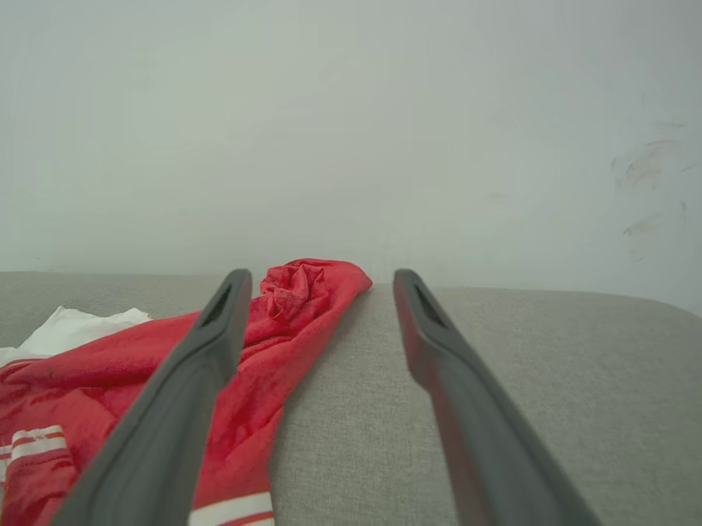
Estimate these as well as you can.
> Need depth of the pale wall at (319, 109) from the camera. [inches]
20.4 in
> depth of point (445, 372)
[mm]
76 mm
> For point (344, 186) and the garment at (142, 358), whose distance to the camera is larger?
point (344, 186)
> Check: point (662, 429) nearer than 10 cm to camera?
no
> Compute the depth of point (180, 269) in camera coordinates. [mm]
664 mm
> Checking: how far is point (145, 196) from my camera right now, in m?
0.606 m
